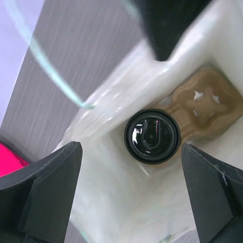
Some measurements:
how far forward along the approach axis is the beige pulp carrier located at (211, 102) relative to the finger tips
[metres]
0.161 m along the approach axis.
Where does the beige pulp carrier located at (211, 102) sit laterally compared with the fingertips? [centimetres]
My estimate is 13.4 cm to the right.
